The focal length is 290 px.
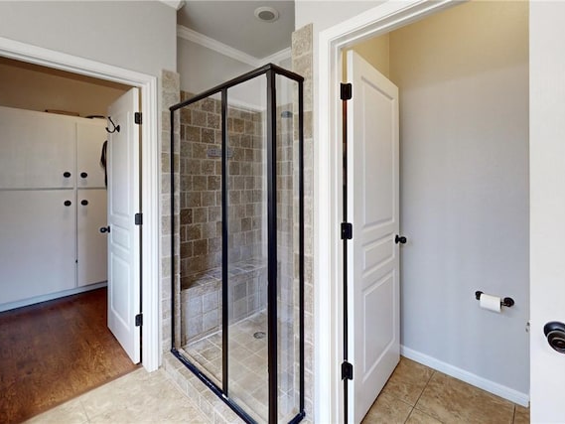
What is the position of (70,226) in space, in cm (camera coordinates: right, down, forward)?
(-247, 17, 331)

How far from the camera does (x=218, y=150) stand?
2.16 meters

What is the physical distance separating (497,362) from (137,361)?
2.44 meters

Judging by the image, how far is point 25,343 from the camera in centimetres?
236

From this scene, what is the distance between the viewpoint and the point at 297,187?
1579mm

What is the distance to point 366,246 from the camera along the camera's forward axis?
1660 mm

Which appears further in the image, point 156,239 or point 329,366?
point 156,239

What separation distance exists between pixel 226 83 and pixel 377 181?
1.04 meters

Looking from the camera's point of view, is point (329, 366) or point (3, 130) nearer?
point (329, 366)

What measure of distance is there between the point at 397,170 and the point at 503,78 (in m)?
0.76

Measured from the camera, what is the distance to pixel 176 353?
6.94ft

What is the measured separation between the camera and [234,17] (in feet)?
7.62

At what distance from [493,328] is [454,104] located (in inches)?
57.3

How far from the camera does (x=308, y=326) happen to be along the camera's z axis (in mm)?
1574

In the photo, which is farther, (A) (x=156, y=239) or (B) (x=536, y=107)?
(A) (x=156, y=239)

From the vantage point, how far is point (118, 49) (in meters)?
1.86

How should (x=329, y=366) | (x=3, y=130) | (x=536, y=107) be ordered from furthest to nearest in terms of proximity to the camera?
1. (x=3, y=130)
2. (x=329, y=366)
3. (x=536, y=107)

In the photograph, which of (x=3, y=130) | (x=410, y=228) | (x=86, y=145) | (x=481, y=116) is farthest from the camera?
(x=86, y=145)

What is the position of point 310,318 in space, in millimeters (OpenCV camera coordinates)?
(143, 561, 1559)

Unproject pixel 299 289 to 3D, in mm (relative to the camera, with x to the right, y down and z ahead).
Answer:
(88, 420, 1599)

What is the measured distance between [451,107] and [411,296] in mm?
1359

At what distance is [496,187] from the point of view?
184 cm

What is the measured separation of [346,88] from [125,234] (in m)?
1.86
